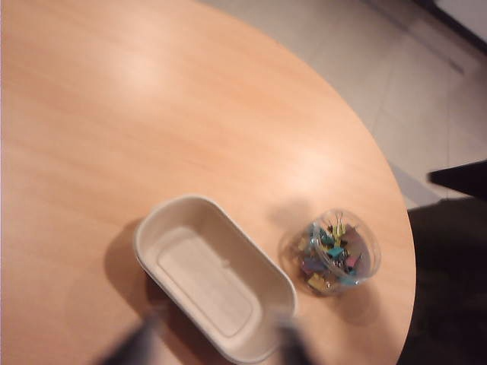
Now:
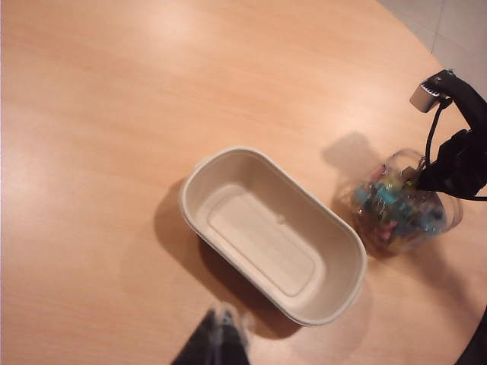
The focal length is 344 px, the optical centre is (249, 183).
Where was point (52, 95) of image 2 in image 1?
[22, 129]
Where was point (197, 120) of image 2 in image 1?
[158, 166]
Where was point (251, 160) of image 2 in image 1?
[204, 208]
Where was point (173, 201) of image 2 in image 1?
[127, 239]
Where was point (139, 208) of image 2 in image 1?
[92, 243]
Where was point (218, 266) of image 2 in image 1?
[162, 305]
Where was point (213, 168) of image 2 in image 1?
[168, 211]
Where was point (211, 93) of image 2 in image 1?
[174, 143]
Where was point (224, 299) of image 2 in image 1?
[165, 337]
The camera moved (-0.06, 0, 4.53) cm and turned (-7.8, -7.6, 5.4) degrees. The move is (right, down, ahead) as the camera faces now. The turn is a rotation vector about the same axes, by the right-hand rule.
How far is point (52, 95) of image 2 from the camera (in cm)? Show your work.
In image 1: (22, 129)
Lens distortion: small
Without the rotation = (22, 129) rotated by (7.8, 7.6, -5.4) degrees = (72, 104)
Shift in x = 72 - 52 = 20 px
Pixels from centre = 72 - 249 = -177 px
Depth = (focal length · move right - pixels from centre · move ahead) / shift = (344 · (-0.06) - (-177) · 4.53) / 20 = (-20.64 - (-801.81)) / 20 = 781.17 / 20 = 39.1 cm
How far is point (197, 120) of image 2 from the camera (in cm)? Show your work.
In image 1: (158, 166)
Lens distortion: small
Without the rotation = (158, 166) rotated by (7.8, 7.6, -5.4) degrees = (201, 126)
Shift in y = 126 - 120 = 6 px, too small to triangulate
Estimated depth ≈ 42.8 cm
